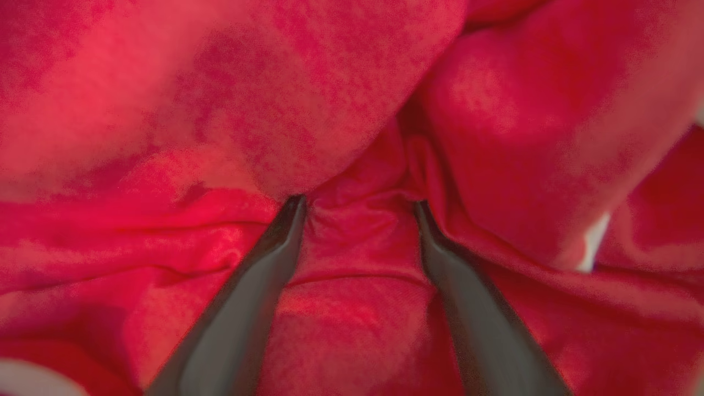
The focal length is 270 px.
Operator: Along the viewing direction, how far away is pixel 455,257 (m)?
Robot: I'd say 0.078 metres.
